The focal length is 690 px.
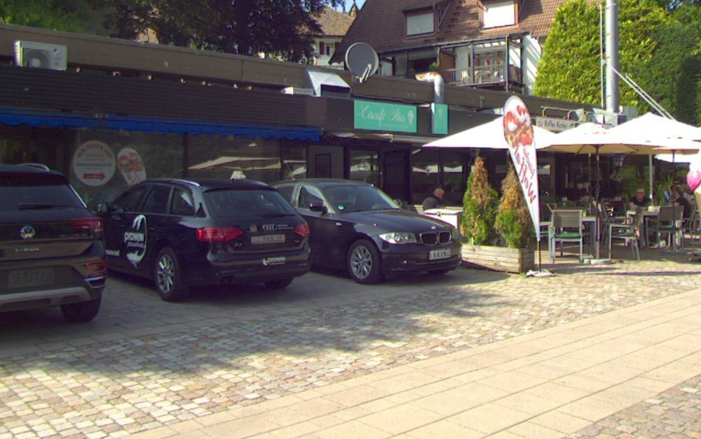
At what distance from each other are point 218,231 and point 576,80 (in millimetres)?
27019

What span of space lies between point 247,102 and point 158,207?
469 centimetres

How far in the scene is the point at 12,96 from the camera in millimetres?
10343

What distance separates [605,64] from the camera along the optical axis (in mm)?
31039

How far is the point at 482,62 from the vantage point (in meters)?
42.0

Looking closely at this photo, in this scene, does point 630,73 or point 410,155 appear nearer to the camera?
point 410,155

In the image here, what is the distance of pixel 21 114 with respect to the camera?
10484 millimetres

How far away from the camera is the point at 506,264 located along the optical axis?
35.7 ft

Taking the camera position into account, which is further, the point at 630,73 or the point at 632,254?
the point at 630,73

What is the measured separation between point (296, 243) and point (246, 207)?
0.97 meters

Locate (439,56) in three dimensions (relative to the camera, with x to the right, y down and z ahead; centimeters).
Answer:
(521, -922, 4032)

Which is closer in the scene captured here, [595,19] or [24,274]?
[24,274]

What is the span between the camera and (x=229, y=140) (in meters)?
14.9

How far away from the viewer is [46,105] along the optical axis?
10678mm

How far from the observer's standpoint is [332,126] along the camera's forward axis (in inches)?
598

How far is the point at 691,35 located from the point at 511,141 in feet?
78.1

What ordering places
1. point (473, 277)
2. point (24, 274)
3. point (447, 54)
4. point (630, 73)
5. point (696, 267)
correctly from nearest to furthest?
point (24, 274) → point (473, 277) → point (696, 267) → point (630, 73) → point (447, 54)

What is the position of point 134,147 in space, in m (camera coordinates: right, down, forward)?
(-4.94, -1.57, 15.59)

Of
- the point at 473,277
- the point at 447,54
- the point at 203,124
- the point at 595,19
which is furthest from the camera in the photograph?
the point at 447,54

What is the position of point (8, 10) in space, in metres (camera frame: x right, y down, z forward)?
(-11.80, -6.91, 23.02)

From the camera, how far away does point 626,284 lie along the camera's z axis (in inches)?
378

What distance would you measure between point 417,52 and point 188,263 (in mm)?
37961

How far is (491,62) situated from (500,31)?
186 centimetres
